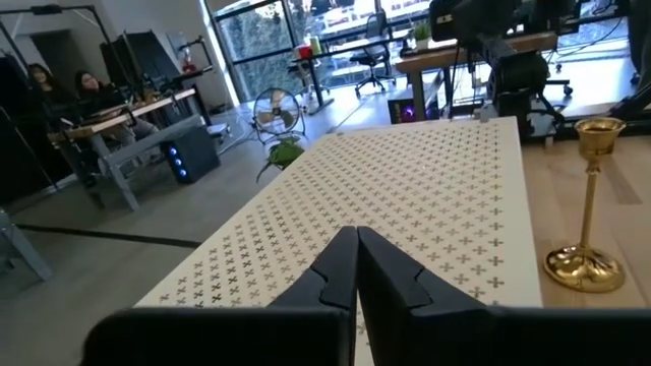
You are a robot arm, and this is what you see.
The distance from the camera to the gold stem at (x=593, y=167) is 29.3 centimeters.
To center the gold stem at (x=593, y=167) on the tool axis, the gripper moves 22.9 centimeters right and 2.8 centimeters down.
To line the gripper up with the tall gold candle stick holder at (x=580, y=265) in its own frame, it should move 25.1 centimeters right and 13.7 centimeters down.
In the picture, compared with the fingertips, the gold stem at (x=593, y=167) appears higher.
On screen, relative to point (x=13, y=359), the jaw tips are higher.
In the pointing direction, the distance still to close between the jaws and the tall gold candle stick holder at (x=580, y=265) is 19.4 centimeters.
